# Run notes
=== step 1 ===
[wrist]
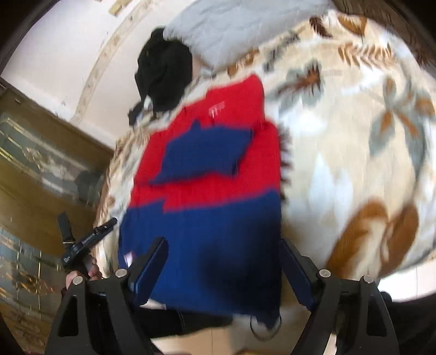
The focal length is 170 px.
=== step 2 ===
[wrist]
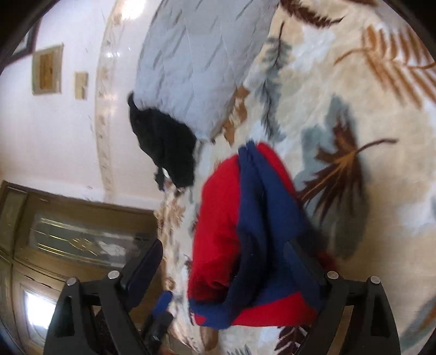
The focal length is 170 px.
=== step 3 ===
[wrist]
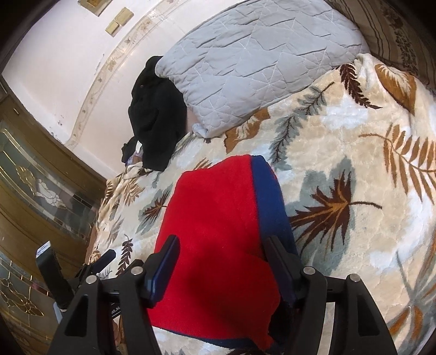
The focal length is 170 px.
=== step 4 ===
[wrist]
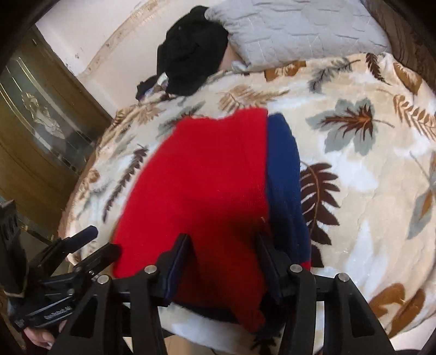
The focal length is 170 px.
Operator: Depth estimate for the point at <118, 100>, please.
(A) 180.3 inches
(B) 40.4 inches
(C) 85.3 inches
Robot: B
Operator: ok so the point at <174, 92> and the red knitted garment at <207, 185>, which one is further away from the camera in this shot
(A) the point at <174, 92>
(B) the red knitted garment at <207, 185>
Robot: A
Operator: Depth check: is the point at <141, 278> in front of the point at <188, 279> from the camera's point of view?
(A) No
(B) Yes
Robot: B
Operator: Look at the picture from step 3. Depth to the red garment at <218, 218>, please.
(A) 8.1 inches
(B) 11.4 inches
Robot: A
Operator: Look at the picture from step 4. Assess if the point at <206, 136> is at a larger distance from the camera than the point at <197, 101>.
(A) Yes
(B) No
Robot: B
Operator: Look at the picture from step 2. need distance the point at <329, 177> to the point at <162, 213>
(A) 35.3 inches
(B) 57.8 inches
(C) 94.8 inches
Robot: A
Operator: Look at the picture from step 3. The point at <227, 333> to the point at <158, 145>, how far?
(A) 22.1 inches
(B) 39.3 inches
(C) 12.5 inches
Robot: A
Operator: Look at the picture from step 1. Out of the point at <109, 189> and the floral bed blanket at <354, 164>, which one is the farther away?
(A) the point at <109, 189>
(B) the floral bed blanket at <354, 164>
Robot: A
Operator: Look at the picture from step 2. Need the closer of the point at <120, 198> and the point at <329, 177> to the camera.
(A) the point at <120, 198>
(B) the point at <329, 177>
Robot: B
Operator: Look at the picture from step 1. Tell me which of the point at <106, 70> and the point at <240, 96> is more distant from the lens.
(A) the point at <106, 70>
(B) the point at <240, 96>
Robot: A
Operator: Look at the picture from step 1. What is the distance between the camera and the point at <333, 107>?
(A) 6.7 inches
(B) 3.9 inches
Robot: A
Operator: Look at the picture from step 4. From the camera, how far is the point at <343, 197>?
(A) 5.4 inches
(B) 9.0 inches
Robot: A
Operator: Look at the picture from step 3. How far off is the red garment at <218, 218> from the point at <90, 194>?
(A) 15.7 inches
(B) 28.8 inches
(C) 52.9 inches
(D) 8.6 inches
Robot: C
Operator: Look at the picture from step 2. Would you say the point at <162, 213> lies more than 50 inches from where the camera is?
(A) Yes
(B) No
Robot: B
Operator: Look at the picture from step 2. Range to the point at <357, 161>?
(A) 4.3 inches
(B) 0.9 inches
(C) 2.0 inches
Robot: A
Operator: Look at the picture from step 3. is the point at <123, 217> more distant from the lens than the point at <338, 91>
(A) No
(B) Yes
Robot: B
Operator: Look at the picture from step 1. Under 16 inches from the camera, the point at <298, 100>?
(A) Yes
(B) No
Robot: A
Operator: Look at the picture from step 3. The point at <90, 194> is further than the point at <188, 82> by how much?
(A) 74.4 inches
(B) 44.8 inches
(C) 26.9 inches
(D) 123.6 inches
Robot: C
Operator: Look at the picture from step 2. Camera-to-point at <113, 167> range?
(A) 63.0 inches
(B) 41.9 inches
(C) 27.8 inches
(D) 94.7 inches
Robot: B
